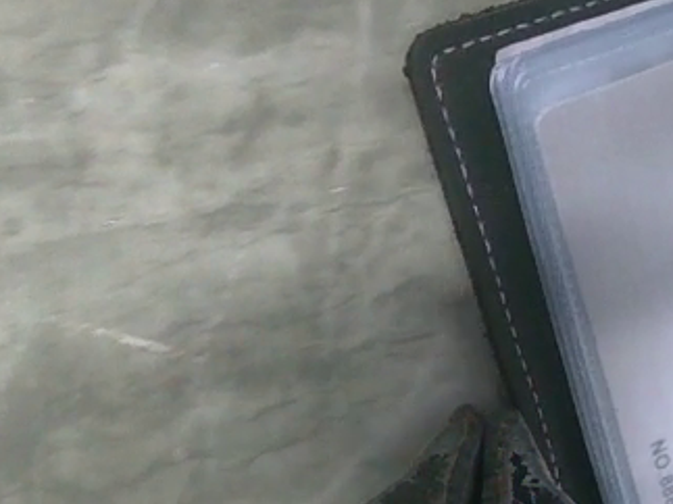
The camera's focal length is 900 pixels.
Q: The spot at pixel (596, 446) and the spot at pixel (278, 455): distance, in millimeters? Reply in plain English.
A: The estimated distance from the spot at pixel (278, 455) to the spot at pixel (596, 446) is 51 mm.
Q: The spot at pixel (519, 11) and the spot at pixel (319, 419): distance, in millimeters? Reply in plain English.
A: The estimated distance from the spot at pixel (319, 419) to the spot at pixel (519, 11) is 70 mm.
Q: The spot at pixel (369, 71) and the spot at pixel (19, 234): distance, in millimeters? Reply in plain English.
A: The estimated distance from the spot at pixel (19, 234) to the spot at pixel (369, 71) is 53 mm.
